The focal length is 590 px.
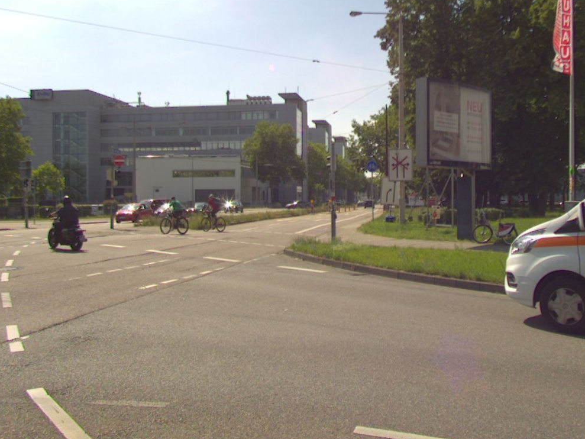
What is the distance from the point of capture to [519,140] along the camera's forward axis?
44.5 m

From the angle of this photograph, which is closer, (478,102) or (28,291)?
(28,291)

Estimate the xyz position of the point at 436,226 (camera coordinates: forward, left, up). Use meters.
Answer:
(26.92, -6.70, -0.33)

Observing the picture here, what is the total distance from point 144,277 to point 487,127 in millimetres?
14193

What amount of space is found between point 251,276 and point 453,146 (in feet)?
34.5

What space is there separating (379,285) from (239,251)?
8151 millimetres

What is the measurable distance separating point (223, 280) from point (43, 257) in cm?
712

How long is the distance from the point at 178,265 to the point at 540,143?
1477 inches

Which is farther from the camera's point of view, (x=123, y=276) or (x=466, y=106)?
(x=466, y=106)

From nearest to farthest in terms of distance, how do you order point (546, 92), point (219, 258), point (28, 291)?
point (28, 291), point (219, 258), point (546, 92)

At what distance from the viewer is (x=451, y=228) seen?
2435 centimetres

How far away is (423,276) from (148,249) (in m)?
10.2

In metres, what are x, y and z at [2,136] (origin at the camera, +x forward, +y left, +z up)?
(65.74, 31.35, 8.78)

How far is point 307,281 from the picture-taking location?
1100 cm

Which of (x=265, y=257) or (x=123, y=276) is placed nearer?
(x=123, y=276)

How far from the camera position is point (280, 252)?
58.1 feet

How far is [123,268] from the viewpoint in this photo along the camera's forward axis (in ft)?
44.0

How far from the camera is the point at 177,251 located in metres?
18.1

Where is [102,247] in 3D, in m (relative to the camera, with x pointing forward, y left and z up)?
(19.62, 6.14, -0.88)

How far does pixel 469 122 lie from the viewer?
20233 mm

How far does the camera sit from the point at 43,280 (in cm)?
1143

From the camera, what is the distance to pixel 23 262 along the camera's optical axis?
14654mm

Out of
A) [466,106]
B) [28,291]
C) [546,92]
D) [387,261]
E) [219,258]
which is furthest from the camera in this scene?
[546,92]
